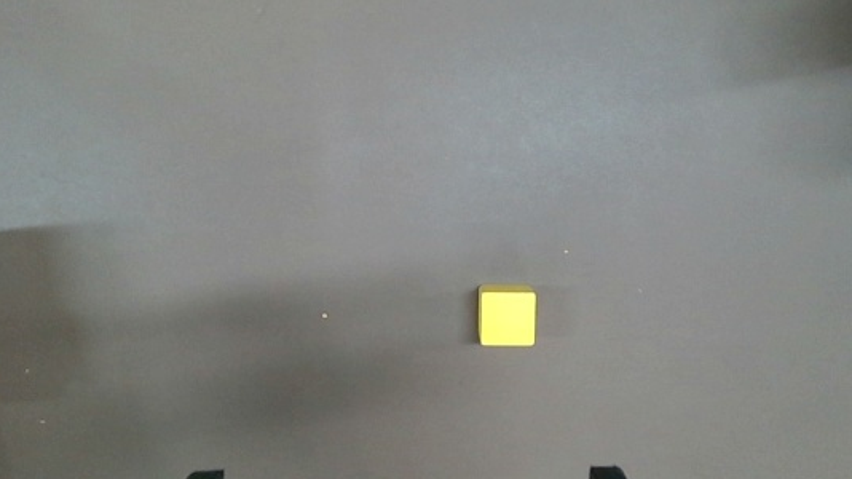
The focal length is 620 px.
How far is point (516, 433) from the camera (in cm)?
62.2
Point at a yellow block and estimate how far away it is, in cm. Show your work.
Pixel: (506, 315)
Edges: (507, 285), (507, 345)
Size in pixels = 345 − 285 = 60 px
Actual size ≈ 5.6 cm
Distance from the camera = focal length × actual size ÷ size in pixels = 620 × 5.6 ÷ 60 = 57.9 cm
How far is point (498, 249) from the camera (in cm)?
60.2
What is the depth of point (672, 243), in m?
0.60
